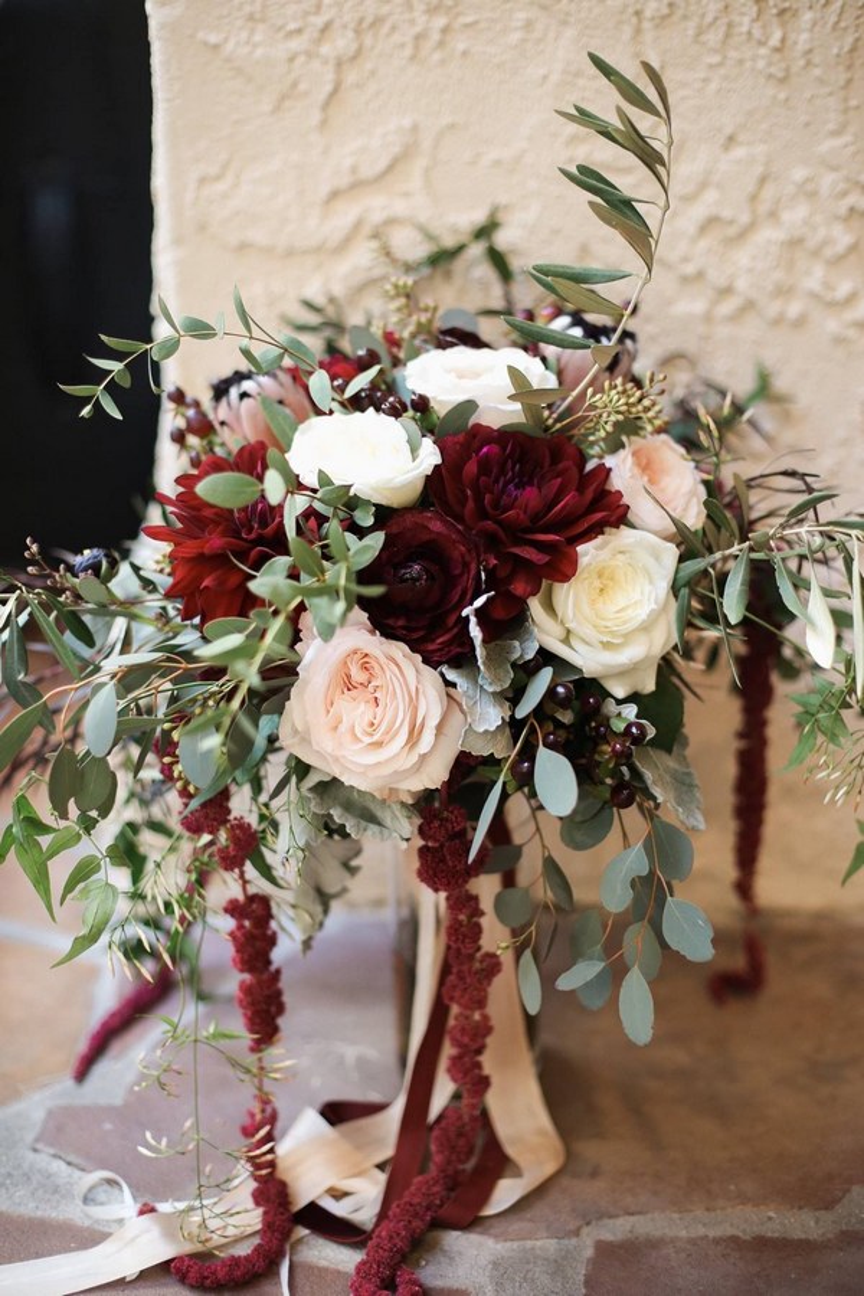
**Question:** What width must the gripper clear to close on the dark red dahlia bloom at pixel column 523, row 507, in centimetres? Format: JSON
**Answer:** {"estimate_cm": 9.3}

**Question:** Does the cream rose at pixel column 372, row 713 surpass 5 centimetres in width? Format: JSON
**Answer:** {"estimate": true}

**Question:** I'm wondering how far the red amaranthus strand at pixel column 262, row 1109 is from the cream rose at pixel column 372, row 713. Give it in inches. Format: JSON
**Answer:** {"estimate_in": 11.3}

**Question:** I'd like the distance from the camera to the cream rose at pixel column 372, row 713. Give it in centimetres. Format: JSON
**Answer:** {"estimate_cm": 73.8}

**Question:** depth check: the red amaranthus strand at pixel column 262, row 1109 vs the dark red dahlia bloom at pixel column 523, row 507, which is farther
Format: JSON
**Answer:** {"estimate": "red amaranthus strand"}

